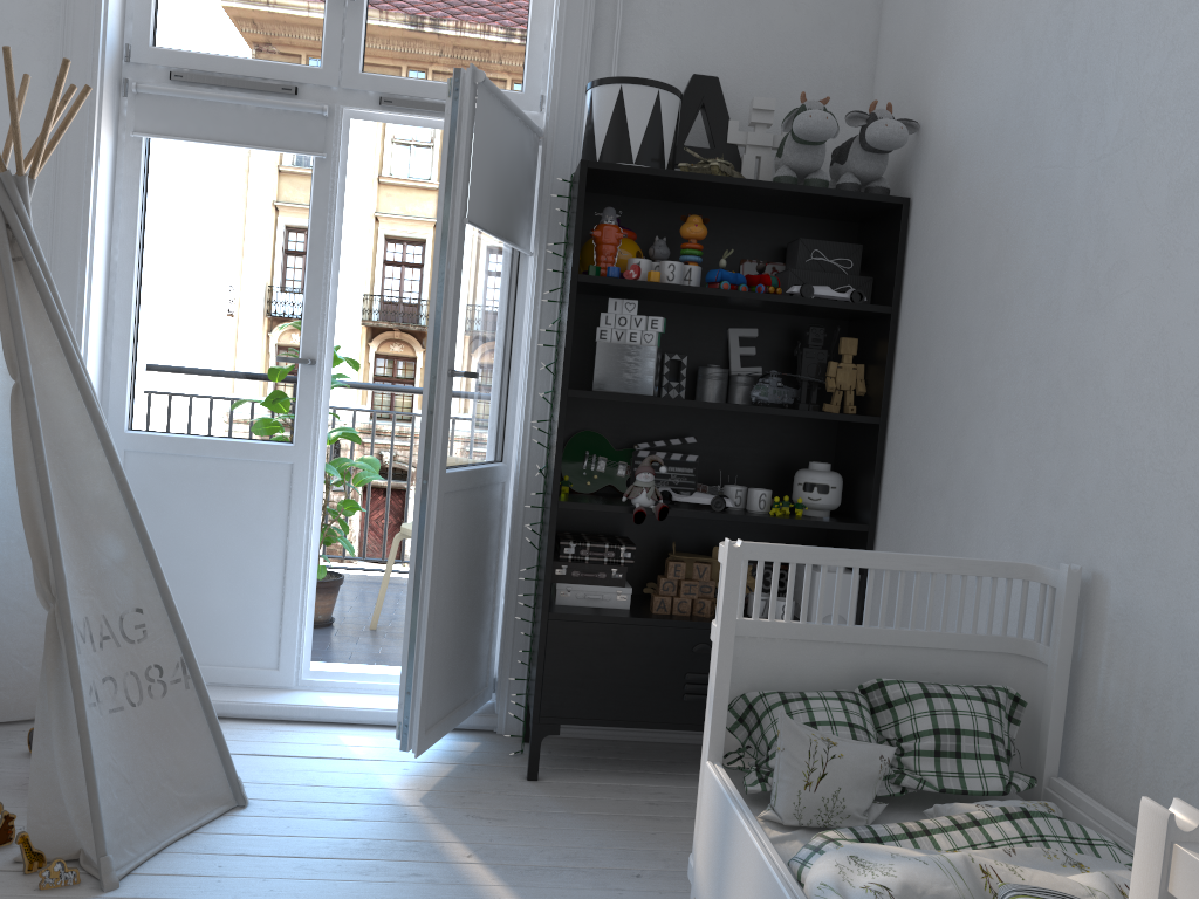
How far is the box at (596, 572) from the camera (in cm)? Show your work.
Edges: (553, 572), (627, 574)
Actual span ≈ 21.1 cm
Apparent span = √((627 − 553)² + (574 − 572)²) = 74 px
Focal length ≈ 1040 px
Depth = focal length × actual span ÷ apparent span = 1040 × 21.1 ÷ 74 = 296.5 cm
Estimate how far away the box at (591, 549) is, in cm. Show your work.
Edges: (556, 546), (635, 550)
Actual span ≈ 22.6 cm
Apparent span = √((635 − 556)² + (550 − 546)²) = 79 px
Depth = focal length × actual span ÷ apparent span = 1040 × 22.6 ÷ 79 = 297.5 cm
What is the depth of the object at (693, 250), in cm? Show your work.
Edges: (694, 214), (693, 286)
Actual span ≈ 20.2 cm
Apparent span = √((694 − 693)² + (286 − 214)²) = 72 px
Depth = focal length × actual span ÷ apparent span = 1040 × 20.2 ÷ 72 = 291.8 cm
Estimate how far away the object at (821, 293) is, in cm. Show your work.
Edges: (786, 289), (864, 297)
Actual span ≈ 22.0 cm
Apparent span = √((864 − 786)² + (297 − 289)²) = 78 px
Depth = focal length × actual span ÷ apparent span = 1040 × 22.0 ÷ 78 = 293.3 cm
